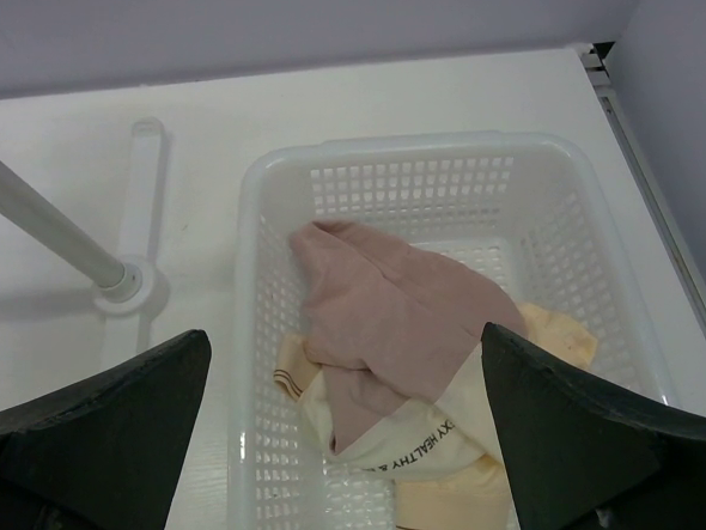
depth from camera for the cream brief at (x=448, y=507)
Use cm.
About 31.7 cm
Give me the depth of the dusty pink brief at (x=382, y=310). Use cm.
About 37.3 cm
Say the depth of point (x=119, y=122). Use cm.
About 51.6 cm
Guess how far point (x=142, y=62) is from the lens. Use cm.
About 52.2 cm
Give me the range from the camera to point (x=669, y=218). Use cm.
About 47.0 cm
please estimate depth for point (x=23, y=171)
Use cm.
About 48.7 cm
